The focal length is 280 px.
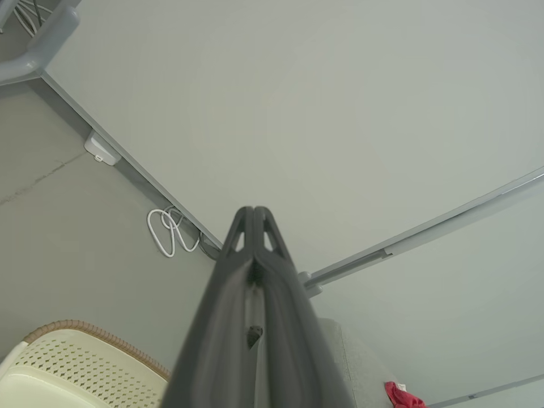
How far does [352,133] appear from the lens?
0.702 m

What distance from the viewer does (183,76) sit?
2.075ft

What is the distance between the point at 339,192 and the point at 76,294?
2.204 feet

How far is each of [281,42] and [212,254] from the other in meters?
0.686

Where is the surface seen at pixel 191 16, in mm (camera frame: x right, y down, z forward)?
(-172, -402, 566)

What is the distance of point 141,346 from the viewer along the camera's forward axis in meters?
0.592

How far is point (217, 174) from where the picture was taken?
0.771 meters

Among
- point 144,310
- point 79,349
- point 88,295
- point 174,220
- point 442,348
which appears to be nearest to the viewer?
point 79,349

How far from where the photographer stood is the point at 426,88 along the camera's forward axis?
0.639 m

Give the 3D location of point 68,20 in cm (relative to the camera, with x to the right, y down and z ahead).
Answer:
(-44.8, -40.5, 56.2)

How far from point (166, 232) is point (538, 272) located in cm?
123.0

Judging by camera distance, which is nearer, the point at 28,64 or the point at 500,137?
the point at 28,64

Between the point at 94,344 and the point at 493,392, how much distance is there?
1742mm

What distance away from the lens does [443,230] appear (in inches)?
33.83

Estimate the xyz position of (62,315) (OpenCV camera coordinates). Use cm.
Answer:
(-38.4, 20.6, 49.0)

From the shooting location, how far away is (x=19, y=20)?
73.3 cm

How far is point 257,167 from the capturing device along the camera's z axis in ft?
2.489

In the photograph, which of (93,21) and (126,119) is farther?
(126,119)

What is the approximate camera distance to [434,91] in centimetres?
64.3

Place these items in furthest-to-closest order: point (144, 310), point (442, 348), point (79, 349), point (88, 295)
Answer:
point (442, 348) → point (144, 310) → point (88, 295) → point (79, 349)

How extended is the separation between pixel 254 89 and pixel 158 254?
51.0 centimetres

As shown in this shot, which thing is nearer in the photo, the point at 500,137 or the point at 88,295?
the point at 88,295

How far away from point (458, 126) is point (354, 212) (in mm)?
340
